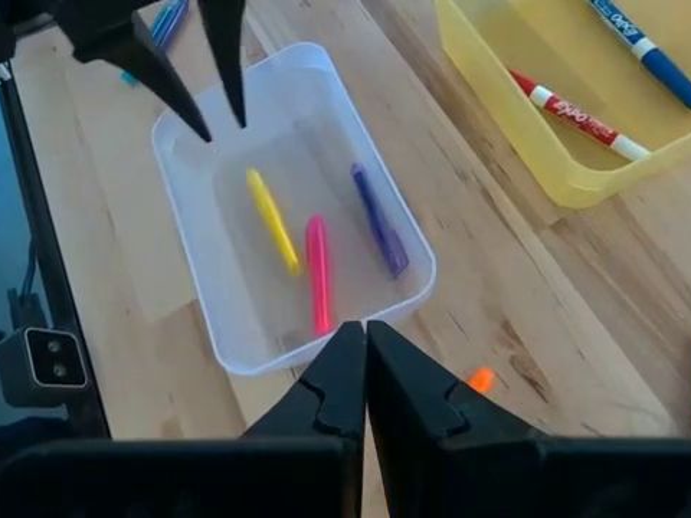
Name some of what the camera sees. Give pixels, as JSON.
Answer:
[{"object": "orange marker", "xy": [478, 380]}]

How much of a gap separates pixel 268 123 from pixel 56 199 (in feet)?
0.659

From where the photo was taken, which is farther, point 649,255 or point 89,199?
point 89,199

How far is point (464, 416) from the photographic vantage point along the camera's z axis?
0.209 ft

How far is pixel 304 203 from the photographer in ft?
1.108

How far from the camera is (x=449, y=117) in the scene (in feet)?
1.107

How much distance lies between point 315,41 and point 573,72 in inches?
7.71

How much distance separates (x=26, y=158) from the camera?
410mm

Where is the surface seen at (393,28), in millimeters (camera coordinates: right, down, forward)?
(37, -183, 371)

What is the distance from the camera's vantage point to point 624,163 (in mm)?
302

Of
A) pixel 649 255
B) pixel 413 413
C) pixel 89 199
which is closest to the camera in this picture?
pixel 413 413

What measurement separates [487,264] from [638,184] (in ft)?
0.341

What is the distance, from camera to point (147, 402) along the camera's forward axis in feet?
1.038

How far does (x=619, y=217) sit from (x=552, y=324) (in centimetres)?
7.9

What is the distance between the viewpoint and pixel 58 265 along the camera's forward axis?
0.366 metres

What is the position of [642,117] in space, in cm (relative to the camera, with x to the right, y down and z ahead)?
(19.1, -9.1, 31.0)

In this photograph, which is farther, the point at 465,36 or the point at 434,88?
the point at 434,88

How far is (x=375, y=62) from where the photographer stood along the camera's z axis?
365 mm
